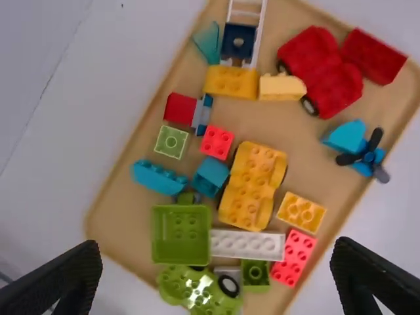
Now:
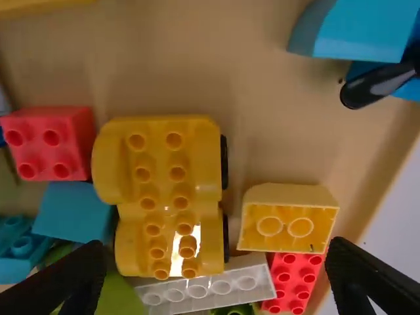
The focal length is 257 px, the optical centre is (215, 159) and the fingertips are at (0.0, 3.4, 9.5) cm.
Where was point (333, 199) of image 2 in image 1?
[324, 206]
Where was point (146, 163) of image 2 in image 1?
[255, 161]
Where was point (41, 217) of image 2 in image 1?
[202, 166]
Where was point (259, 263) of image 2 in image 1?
[281, 233]
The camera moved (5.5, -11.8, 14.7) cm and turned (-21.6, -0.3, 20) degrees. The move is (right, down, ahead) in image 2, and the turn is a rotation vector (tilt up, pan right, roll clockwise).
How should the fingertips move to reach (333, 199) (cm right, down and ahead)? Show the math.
Same point in image 1: (324, 206)
Lens distortion: small
Without the rotation = (324, 206) rotated by (21.6, 0.3, -20) degrees = (322, 68)
Parallax in y = 68 − 199 = -131 px
Pixels from centre = 68 − 159 = -91 px
Depth = (focal length × move down − pixels from centre × move ahead) ÷ parallax = (257 × (-11.8) − (-91) × 14.7) ÷ (-131) = (-3032.6 − (-1337.7)) ÷ (-131) = -1694.9 ÷ (-131) = 12.9 cm
Right of the camera = (x − centre x) × depth ÷ focal length = (333 − 215) × 12.9 ÷ 257 = 5.9 cm
Down from the camera = (y − centre y) × depth ÷ focal length = (199 − 159) × 12.9 ÷ 257 = 2.0 cm
From the fingertips = (right, down, depth) − fingertips = (5.9, 2.0, 12.9) − (0.0, 3.4, 9.5) = (5.9, -1.4, 3.4) cm
Between the fingers? no
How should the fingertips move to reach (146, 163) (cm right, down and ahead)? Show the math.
Same point in image 1: (255, 161)
Lens distortion: small
Without the rotation = (255, 161) rotated by (21.6, 0.3, -20) degrees = (240, 46)
Parallax in y = 46 − 163 = -117 px
Pixels from centre = 46 − 159 = -113 px
Depth = (focal length × move down − pixels from centre × move ahead) ÷ parallax = (257 × (-11.8) − (-113) × 14.7) ÷ (-117) = (-3032.6 − (-1661.1)) ÷ (-117) = -1371.5 ÷ (-117) = 11.7 cm
Right of the camera = (x − centre x) × depth ÷ focal length = (146 − 215) × 11.7 ÷ 257 = -3.1 cm
Down from the camera = (y − centre y) × depth ÷ focal length = (163 − 159) × 11.7 ÷ 257 = 0.2 cm
From the fingertips = (right, down, depth) − fingertips = (-3.1, 0.2, 11.7) − (0.0, 3.4, 9.5) = (-3.1, -3.2, 2.2) cm
Between the fingers? no
